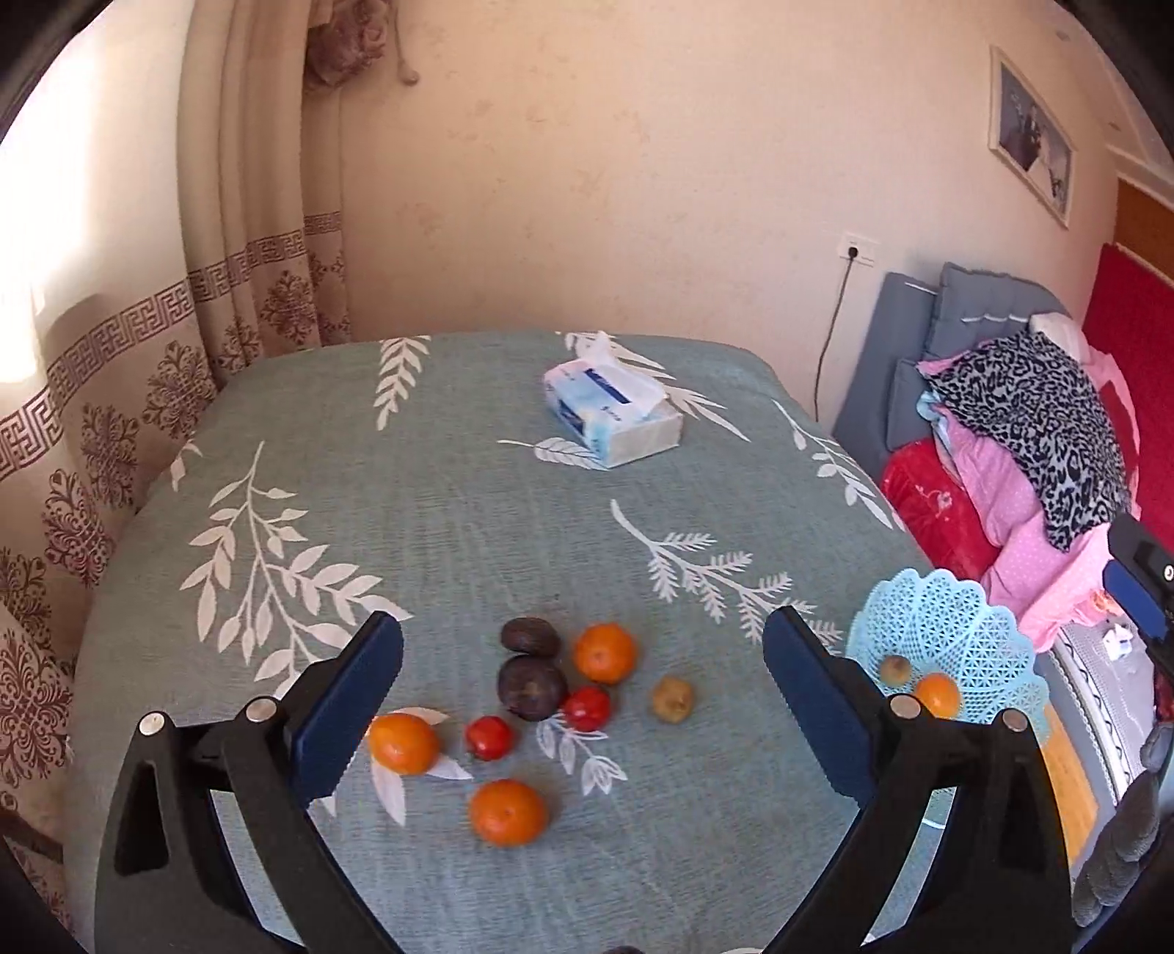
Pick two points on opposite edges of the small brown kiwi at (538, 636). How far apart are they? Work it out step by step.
True size ≈ 3.8 cm
Edge pixels: (501, 630), (561, 641)
Apparent size = √((561 - 501)² + (641 - 630)²) = 61 px
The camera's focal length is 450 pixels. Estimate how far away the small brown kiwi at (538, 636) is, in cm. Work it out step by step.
Depth = focal length × true size / apparent size = 450 × 3.8 / 61 = 28.0 cm
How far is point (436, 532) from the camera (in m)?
0.352
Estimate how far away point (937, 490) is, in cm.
114.1
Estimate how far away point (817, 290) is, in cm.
124.3
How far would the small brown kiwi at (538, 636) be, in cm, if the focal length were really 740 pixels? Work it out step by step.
Depth = focal length × true size / apparent size = 740 × 3.8 / 61 = 46.1 cm
